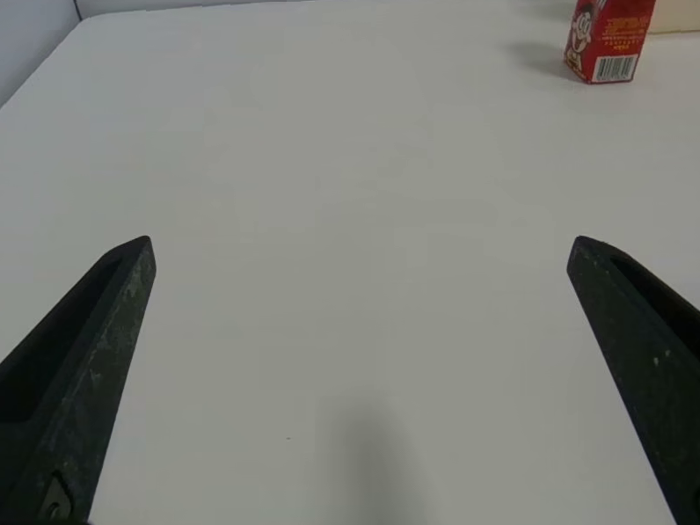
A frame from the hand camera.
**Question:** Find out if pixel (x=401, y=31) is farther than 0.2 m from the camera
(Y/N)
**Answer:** Y

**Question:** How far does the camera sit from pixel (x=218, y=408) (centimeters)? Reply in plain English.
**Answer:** Measured from the camera, pixel (x=218, y=408) is 21.0 cm away.

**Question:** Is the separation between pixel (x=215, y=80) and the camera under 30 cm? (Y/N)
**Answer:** N

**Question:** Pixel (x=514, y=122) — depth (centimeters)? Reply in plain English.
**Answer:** In camera coordinates, pixel (x=514, y=122) has a depth of 36.9 cm.

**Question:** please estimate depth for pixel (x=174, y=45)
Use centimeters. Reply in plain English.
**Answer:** Along the camera's viewing axis, pixel (x=174, y=45) is 49.4 cm out.

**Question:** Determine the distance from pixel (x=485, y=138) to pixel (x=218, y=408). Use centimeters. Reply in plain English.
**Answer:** A straight line from pixel (x=485, y=138) to pixel (x=218, y=408) would be 23.5 cm long.

